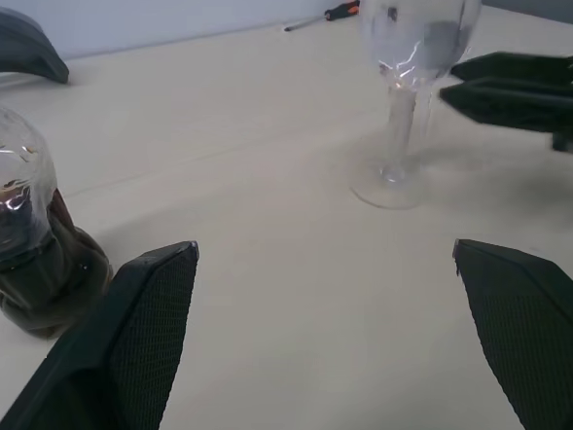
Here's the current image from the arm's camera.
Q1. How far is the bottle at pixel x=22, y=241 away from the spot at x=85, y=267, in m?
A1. 0.047 m.

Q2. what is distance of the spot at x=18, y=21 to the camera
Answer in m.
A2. 0.446 m.

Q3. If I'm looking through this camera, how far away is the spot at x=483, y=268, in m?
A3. 0.088 m.

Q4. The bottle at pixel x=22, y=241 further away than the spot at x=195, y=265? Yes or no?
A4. Yes.

